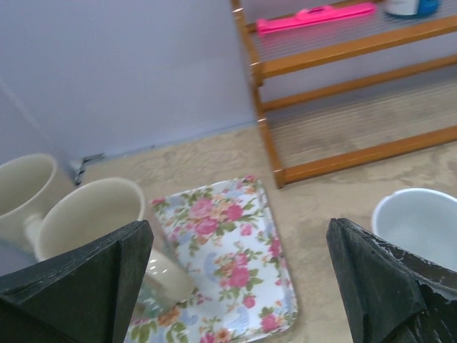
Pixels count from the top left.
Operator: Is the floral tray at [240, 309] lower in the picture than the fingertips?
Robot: Yes.
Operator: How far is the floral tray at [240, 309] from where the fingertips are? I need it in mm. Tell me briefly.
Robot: The floral tray lies roughly 209 mm from the fingertips.
